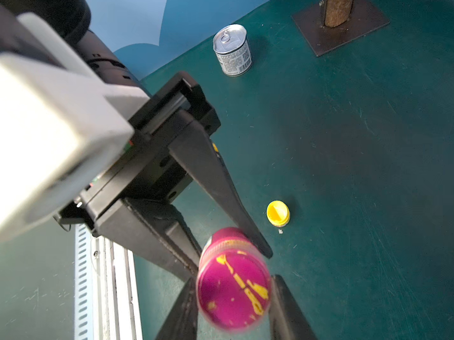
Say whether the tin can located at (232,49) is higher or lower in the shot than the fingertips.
In the shot, the tin can located at (232,49) appears higher than the fingertips.
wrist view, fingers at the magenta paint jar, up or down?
Looks like up.
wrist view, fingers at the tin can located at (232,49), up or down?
Looks like up.
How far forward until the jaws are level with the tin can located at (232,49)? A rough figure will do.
43 cm ahead.
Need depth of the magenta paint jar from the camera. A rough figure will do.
Estimated at 9 cm.
